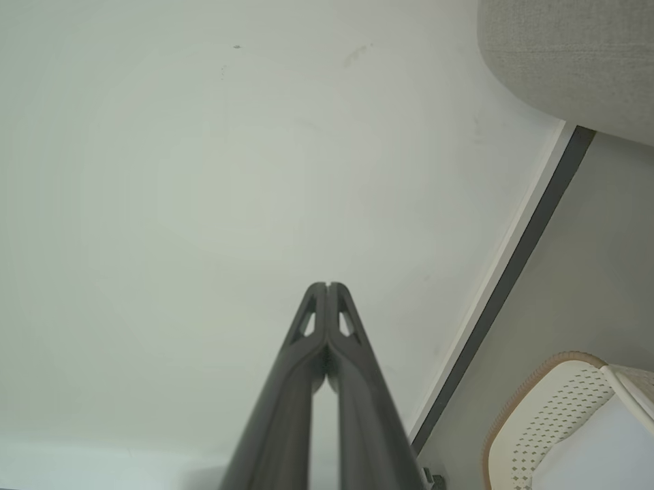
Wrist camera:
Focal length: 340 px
- What's the z-distance of the point at (616,41) from the camera?
[a] 8 inches [b] 5 inches
- [a]
- what is distance of the basket at (578,409) to the camera
[a] 17 inches [b] 32 inches [c] 10 inches [d] 57 inches
- [a]
- How far is the point at (403,72) from where the picture was taken?
[a] 8 inches [b] 20 inches [c] 13 inches [d] 30 inches
- [b]
- What is the depth value of the point at (124,49)?
[a] 39 inches [b] 18 inches
- [b]
- Compute the depth difference, the point at (174,233) minus the seat at (626,75).
[a] 30 inches [b] 16 inches [c] 8 inches [d] 56 inches
- [b]
- Is the point at (385,82) nearer the camera than the point at (82,259) is?
[a] No [b] Yes
- [b]
